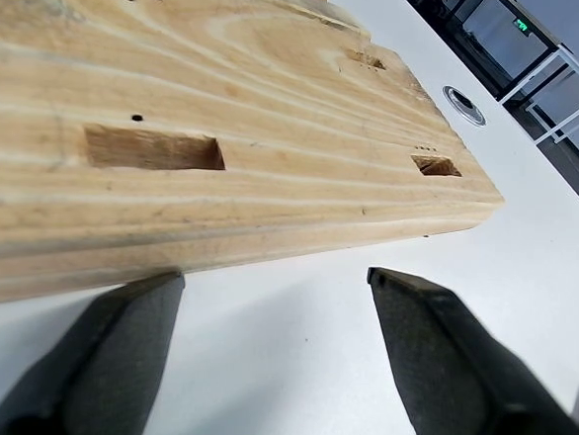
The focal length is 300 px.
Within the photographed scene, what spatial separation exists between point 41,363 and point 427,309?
0.078 metres

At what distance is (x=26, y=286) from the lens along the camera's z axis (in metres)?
0.076

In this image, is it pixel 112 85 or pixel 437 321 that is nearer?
pixel 437 321

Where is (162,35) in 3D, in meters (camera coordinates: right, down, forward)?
(-0.047, -0.067, 0.115)

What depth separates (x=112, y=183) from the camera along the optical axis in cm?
7.5

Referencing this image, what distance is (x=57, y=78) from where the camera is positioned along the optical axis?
0.084 meters

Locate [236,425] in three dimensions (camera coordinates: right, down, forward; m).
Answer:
(-0.016, 0.064, 0.087)

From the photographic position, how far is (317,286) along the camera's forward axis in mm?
127

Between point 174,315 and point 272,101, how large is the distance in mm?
91

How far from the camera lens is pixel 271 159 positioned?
0.107 m

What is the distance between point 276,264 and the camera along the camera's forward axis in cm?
12.4

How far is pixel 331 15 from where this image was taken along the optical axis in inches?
8.72

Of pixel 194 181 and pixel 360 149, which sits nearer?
pixel 194 181

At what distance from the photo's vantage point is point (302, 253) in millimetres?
131

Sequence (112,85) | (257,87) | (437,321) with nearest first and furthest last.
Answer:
(437,321), (112,85), (257,87)

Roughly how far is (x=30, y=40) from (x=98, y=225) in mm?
63

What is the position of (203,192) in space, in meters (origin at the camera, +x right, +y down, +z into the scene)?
(-0.025, -0.007, 0.086)

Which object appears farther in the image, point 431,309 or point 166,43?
point 166,43

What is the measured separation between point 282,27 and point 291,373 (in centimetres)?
17.3

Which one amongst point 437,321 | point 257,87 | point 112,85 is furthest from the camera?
point 257,87

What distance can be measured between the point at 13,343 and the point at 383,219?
12.9 cm

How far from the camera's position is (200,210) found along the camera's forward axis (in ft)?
0.270

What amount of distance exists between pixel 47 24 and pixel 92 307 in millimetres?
88
